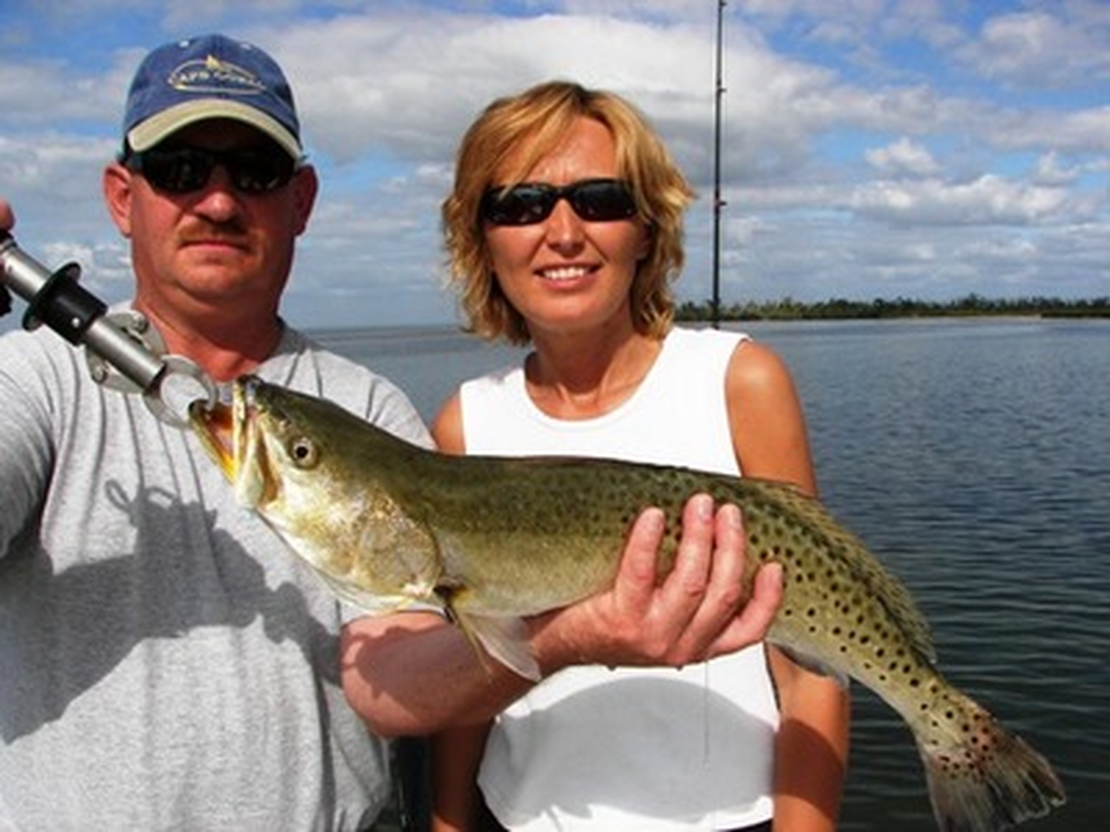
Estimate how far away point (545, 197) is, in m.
1.098
